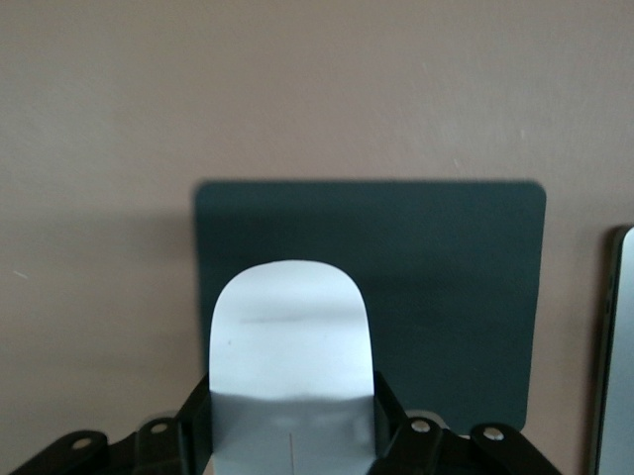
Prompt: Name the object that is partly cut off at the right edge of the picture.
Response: a flat device-like object with a dark edge

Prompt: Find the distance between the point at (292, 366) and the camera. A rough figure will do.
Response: roughly 13cm

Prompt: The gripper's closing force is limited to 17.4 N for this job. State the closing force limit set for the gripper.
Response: 17.4 N

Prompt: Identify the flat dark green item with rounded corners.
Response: a flat rectangular pad or mat

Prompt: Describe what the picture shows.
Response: A white, rounded object sits between black gripper parts in front of a dark green rounded rectangle on a plain beige-brown surface, with part of another flat item at the right edge.

